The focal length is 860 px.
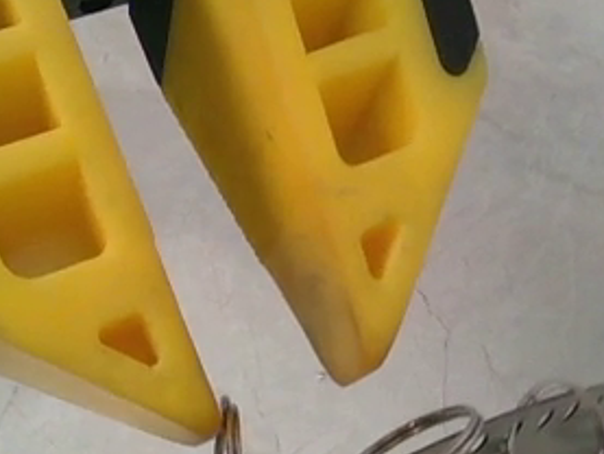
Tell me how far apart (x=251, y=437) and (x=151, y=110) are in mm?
237

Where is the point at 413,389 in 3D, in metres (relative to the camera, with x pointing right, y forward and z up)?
(0.047, 0.372, -0.069)

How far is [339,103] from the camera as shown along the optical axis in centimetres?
9.6

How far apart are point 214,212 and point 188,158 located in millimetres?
49

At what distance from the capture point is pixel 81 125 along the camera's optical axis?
0.082 m

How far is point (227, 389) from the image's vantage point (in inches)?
14.85

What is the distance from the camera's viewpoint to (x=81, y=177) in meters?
0.083

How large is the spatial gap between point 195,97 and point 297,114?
0.029 metres

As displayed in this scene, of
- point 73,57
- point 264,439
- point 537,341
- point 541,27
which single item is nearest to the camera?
point 73,57

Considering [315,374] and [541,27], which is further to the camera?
[541,27]

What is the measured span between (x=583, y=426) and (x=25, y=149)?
1.040 ft

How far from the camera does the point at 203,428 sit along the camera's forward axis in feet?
0.289

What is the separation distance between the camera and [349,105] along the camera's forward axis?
3.85 inches

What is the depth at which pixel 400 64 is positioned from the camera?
9.5 centimetres

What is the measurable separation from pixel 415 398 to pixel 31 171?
1.012 ft

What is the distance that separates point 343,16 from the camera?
9.8 centimetres

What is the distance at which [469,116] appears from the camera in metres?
0.098

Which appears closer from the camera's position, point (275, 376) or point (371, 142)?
point (371, 142)

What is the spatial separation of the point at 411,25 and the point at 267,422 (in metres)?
0.290

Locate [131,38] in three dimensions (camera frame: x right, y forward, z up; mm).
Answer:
(-116, 576, 128)

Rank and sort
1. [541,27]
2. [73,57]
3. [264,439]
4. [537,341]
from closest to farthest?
[73,57] < [264,439] < [537,341] < [541,27]

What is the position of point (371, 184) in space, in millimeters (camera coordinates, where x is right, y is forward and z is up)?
(7, 94, 5)
